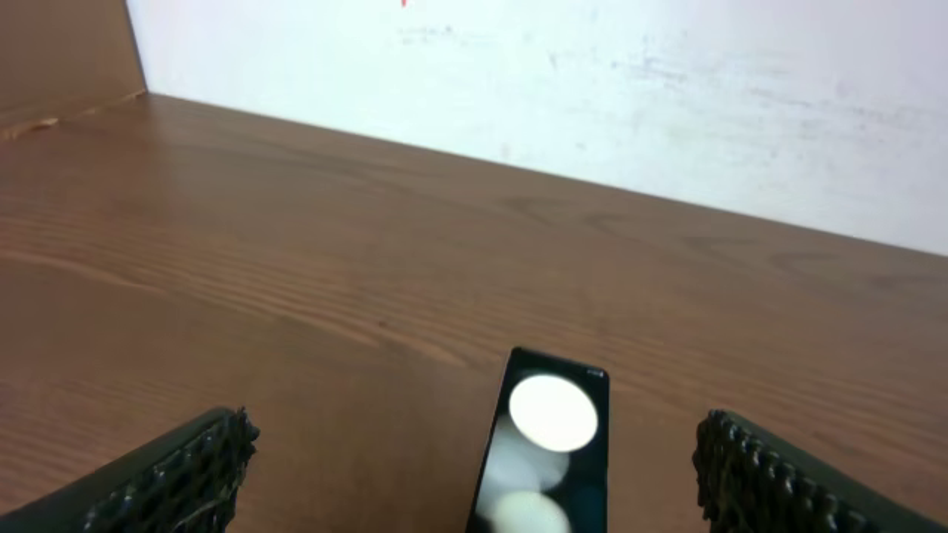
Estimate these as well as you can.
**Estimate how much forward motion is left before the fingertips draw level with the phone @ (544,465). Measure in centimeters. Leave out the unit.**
12.1

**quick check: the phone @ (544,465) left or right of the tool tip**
right

